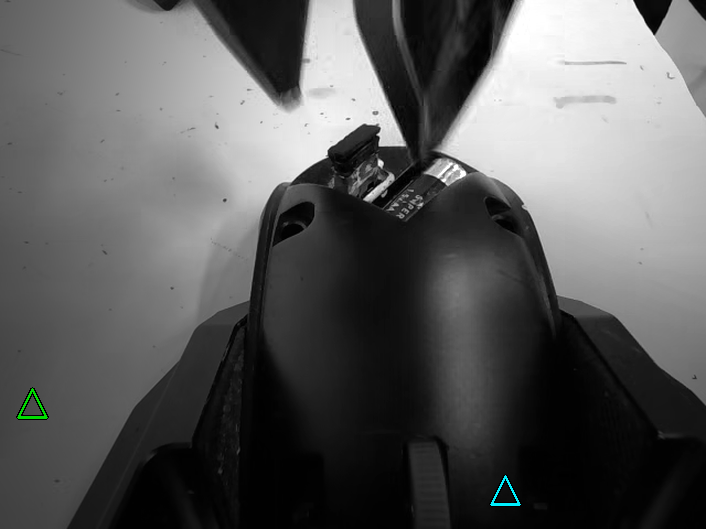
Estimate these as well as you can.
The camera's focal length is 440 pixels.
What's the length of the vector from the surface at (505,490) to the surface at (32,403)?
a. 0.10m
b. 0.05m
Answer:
a.
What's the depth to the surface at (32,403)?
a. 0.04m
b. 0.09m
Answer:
b.
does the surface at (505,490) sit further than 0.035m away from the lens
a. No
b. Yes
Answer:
b.
